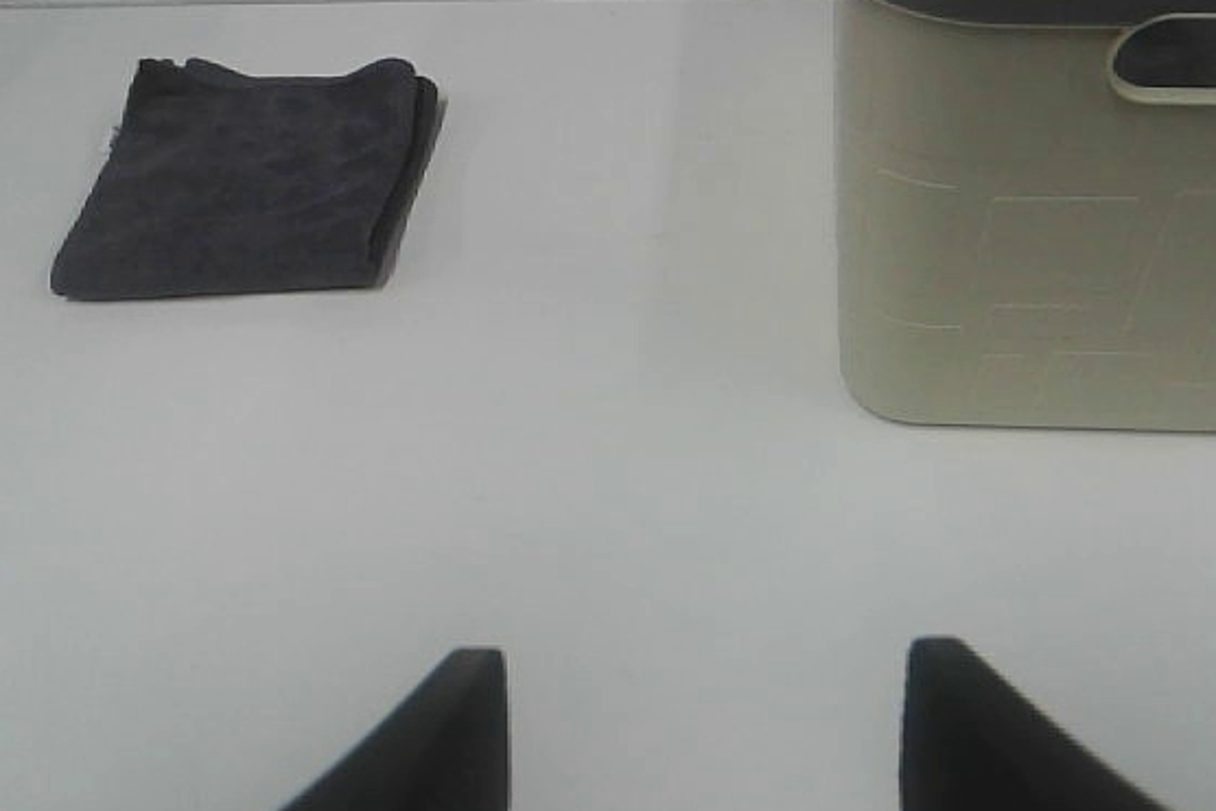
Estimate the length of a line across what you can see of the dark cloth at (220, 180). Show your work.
Physical span ≈ 15.7 cm
Opposite edges: (97, 180), (418, 180)
Span in pixels = 418 - 97 = 321 px
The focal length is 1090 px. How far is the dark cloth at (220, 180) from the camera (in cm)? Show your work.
Depth = focal length × physical span / span in pixels = 1090 × 15.7 / 321 = 53.3 cm
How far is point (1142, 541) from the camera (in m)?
0.424
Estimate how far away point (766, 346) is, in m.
0.496
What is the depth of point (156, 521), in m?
0.443
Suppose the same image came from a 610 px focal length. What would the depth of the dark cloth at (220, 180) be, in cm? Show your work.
Depth = focal length × physical span / span in pixels = 610 × 15.7 / 321 = 29.8 cm
